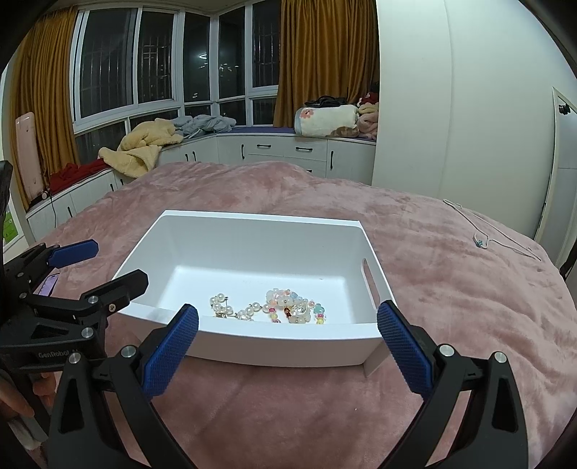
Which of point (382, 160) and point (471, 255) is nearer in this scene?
point (471, 255)

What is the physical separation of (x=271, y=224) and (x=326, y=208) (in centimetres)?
24.6

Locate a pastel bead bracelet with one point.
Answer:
(296,308)

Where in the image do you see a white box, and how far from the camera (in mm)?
(252,346), 179 mm

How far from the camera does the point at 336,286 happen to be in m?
0.33

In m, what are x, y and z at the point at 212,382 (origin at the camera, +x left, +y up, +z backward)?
(0.084, -0.158, -0.198)

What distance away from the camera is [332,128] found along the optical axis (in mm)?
1340

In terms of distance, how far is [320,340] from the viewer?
155mm

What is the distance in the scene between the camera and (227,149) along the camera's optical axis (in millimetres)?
1848

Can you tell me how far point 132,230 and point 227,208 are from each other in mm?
284

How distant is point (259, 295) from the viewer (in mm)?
310

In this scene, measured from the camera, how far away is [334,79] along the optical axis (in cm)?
157.1

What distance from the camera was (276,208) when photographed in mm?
510

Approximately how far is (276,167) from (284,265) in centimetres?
41.1

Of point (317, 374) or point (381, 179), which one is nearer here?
point (317, 374)

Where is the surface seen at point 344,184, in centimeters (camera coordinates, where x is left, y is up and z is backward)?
(-17.6, 17.2, -66.6)

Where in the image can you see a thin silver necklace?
[483,244]

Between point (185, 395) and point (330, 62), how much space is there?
7.372 feet

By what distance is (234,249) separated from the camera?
0.32 m

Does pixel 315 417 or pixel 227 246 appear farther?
pixel 227 246
